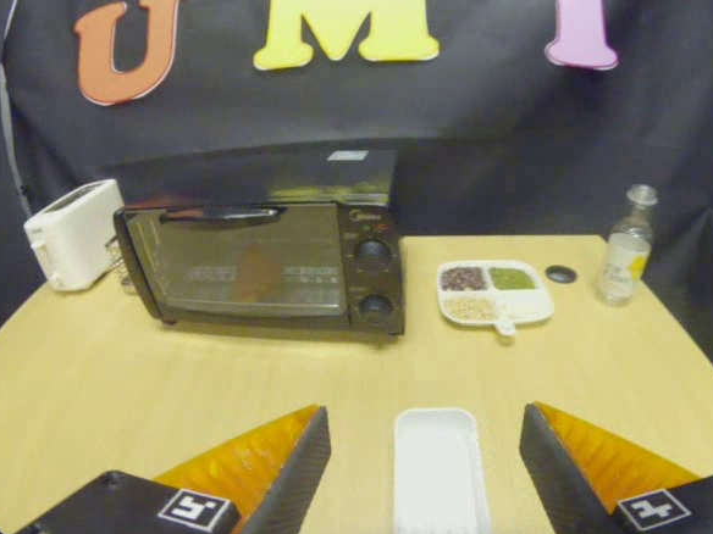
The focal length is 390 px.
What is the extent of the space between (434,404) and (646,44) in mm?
872

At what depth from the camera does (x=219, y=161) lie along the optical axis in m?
0.762

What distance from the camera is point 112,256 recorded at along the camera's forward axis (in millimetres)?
650

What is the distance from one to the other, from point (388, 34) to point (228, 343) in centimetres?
66.5

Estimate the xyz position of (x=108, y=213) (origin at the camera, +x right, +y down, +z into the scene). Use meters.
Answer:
(-0.512, -0.115, 0.669)

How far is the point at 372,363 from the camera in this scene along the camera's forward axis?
0.443 metres

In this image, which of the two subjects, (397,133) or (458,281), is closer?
(458,281)

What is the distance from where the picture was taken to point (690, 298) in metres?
0.731

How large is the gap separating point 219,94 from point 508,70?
0.575 metres

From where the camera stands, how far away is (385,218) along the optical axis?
370mm

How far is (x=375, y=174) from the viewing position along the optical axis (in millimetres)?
451

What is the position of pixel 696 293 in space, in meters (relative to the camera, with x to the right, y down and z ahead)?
(0.841, 0.085, 0.710)

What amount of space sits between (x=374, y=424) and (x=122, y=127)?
33.66 inches

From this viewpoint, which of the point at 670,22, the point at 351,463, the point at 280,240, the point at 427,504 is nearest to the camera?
the point at 427,504

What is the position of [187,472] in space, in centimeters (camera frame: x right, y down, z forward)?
(-5.5, 7.0, 9.5)

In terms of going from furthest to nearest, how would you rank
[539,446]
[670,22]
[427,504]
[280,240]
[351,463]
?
[670,22]
[280,240]
[351,463]
[427,504]
[539,446]

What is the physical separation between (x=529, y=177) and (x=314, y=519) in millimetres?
753

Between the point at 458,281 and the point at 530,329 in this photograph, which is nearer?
the point at 530,329

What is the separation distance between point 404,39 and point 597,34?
39.1cm

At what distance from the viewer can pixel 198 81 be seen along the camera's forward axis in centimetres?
68.1

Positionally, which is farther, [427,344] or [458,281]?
[458,281]

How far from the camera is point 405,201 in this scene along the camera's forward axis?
0.773m

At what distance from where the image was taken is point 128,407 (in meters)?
0.378
